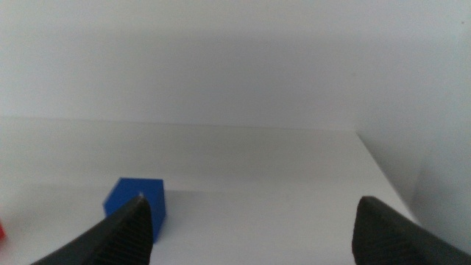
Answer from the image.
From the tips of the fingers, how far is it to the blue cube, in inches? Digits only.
11.2

